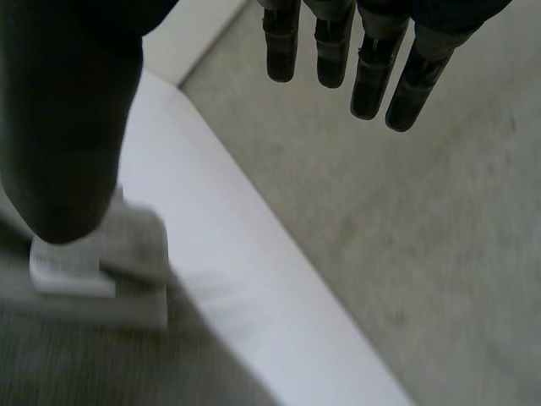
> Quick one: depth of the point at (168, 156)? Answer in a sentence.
It's about 55.4 cm away.
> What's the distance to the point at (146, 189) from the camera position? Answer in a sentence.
The depth is 44.0 cm.
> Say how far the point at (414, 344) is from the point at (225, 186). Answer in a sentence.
It comes to 43.9 cm.
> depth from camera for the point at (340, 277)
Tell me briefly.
64.5 cm from the camera.
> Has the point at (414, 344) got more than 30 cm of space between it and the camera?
Yes.
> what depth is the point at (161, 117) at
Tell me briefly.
Approximately 65.4 cm.
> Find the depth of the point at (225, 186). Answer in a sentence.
The depth is 64.2 cm.
